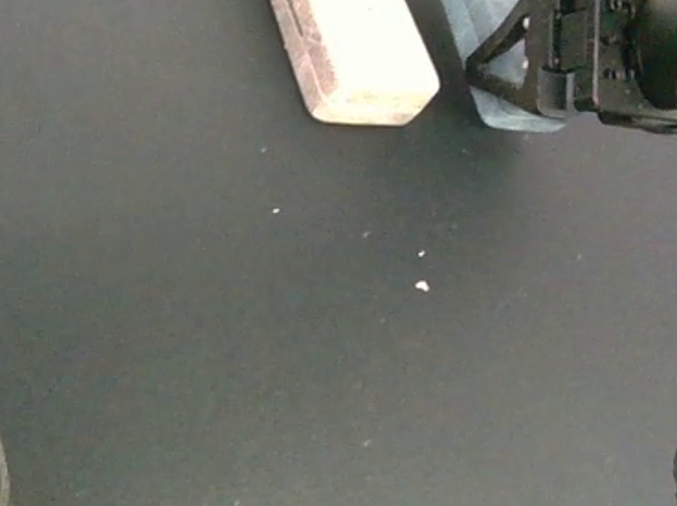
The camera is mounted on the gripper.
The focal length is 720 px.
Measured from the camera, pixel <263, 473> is 10.6 in away.
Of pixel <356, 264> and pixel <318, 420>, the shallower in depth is pixel <318, 420>.
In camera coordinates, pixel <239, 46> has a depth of 14.1 in.
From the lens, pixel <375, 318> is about 12.8 in away.
